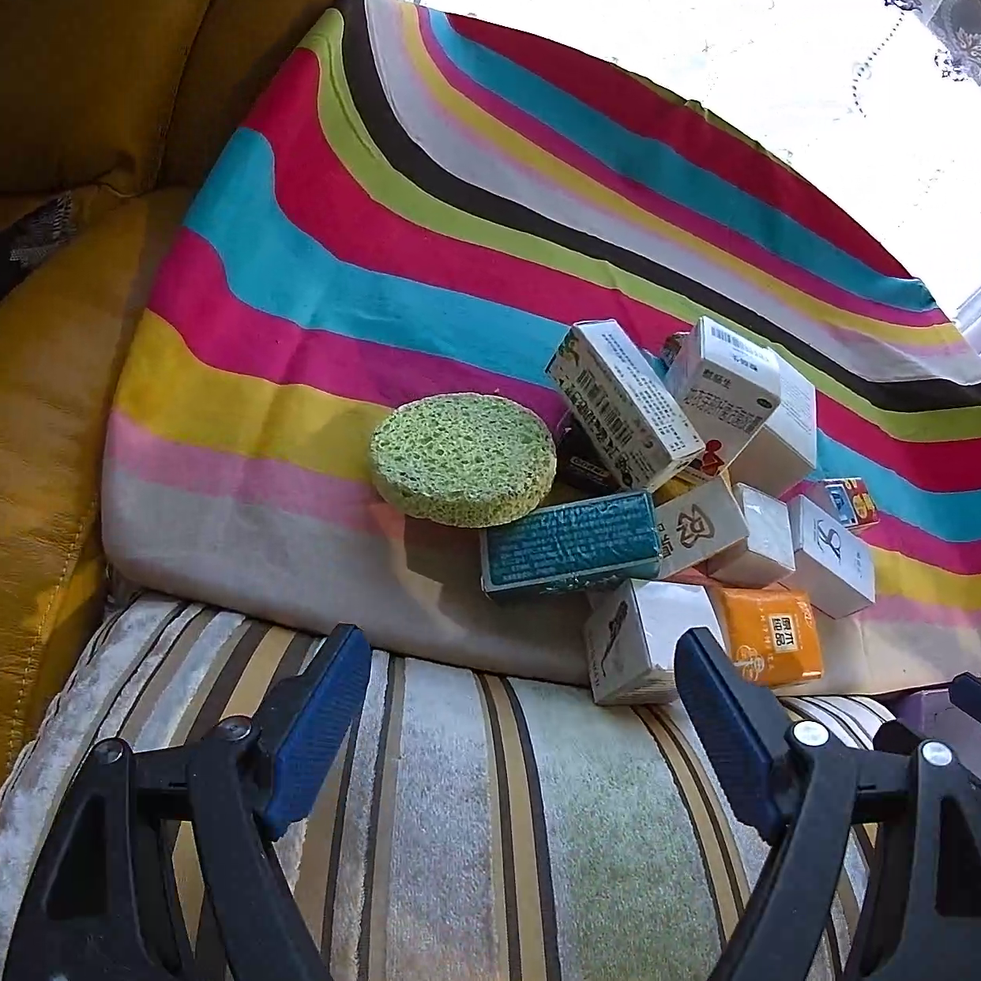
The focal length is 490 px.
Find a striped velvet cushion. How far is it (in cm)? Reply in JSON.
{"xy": [495, 825], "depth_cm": 11.3}
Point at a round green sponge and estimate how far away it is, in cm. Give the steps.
Location: (456, 458)
Edge pixels: (370, 460), (555, 460)
Size in pixels = 555 − 370 = 185 px
Real size ≈ 7.4 cm
Distance from the camera = focal length × real size ÷ size in pixels = 490 × 7.4 ÷ 185 = 19.6 cm
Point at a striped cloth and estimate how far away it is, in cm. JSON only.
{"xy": [438, 191], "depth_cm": 32.7}
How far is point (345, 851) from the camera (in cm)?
9.3
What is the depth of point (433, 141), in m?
0.331
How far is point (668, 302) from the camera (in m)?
0.377
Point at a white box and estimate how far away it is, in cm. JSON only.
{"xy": [640, 434], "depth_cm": 18.6}
